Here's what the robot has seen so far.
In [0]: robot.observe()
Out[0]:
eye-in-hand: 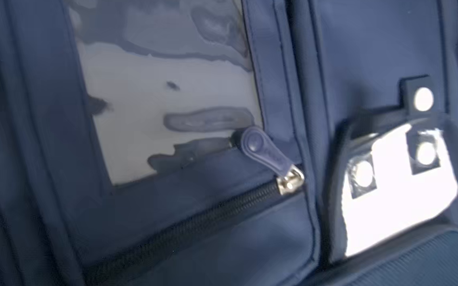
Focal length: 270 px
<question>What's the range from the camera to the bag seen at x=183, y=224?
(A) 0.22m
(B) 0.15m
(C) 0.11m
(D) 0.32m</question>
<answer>C</answer>
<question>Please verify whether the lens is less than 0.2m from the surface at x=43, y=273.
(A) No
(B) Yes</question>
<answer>B</answer>
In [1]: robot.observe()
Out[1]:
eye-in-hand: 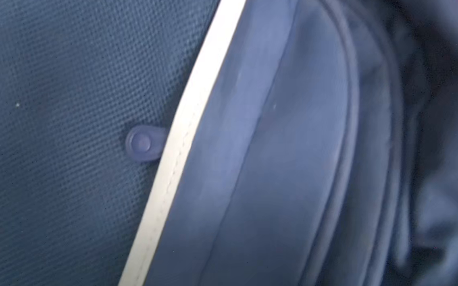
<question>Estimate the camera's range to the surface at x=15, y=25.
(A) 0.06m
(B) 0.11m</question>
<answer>B</answer>
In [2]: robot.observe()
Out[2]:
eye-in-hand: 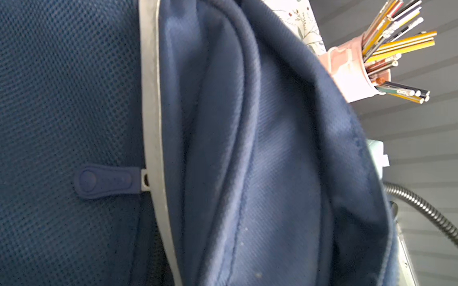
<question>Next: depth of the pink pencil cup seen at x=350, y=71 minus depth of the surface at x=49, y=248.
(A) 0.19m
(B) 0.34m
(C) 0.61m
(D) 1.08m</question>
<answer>B</answer>
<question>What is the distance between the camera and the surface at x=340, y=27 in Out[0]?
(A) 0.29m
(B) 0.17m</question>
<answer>B</answer>
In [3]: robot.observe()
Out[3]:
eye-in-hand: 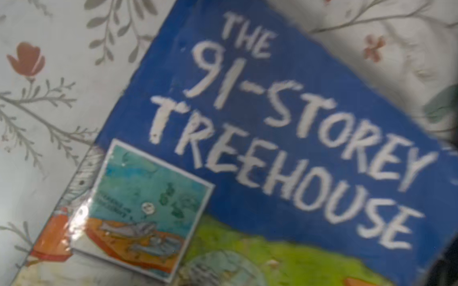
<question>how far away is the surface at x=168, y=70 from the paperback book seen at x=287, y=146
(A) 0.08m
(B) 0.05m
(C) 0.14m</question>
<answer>B</answer>
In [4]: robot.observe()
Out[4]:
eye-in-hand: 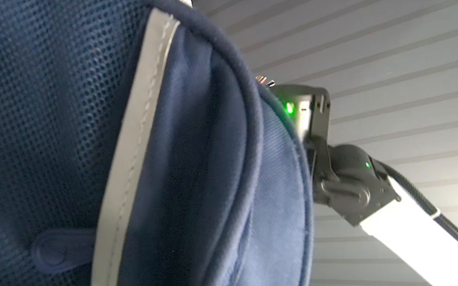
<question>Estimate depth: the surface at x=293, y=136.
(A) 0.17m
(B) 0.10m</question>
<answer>B</answer>
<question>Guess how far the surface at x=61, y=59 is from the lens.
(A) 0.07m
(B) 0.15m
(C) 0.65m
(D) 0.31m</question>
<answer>A</answer>
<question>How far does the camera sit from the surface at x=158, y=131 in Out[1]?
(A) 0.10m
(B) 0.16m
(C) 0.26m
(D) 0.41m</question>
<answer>A</answer>
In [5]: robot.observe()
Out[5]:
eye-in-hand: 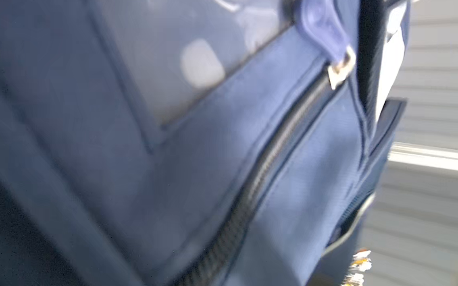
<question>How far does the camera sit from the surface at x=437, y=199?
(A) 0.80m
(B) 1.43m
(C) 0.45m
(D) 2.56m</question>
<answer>A</answer>
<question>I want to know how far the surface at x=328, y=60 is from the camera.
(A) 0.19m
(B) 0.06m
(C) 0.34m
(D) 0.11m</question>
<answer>D</answer>
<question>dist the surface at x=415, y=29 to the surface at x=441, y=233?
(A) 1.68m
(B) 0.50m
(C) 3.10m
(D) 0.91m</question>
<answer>B</answer>
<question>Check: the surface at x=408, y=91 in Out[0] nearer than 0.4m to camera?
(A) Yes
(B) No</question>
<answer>A</answer>
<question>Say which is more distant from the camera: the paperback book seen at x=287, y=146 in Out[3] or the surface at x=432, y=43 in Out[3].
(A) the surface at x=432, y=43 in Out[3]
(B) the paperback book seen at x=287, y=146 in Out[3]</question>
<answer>A</answer>
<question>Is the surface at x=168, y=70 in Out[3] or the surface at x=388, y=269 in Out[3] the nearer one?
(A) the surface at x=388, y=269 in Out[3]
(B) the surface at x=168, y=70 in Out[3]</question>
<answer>B</answer>
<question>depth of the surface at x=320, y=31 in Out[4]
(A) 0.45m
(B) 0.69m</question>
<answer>B</answer>
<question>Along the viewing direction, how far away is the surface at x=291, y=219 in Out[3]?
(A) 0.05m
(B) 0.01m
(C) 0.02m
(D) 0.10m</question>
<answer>D</answer>
